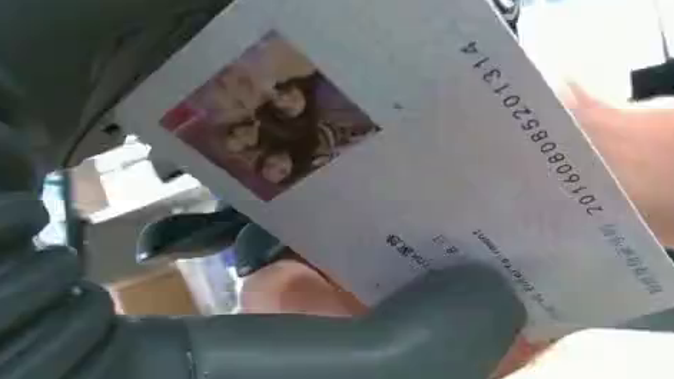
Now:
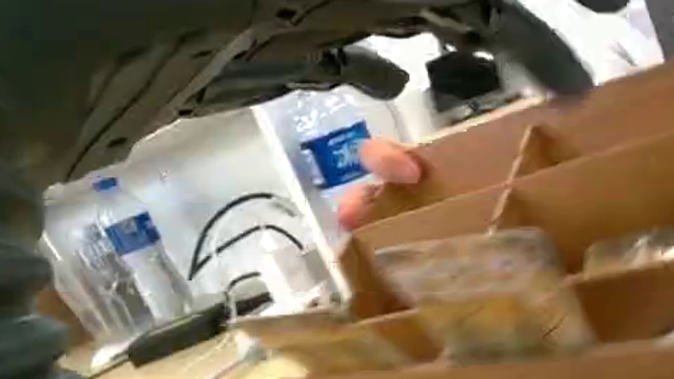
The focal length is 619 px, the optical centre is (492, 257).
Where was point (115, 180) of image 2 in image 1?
hidden
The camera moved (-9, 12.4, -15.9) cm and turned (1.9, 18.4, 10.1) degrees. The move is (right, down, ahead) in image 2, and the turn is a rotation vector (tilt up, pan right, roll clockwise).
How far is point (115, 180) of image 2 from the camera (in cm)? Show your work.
Match in image 1: hidden, so can't triangulate
Depth by eye: about 84.0 cm
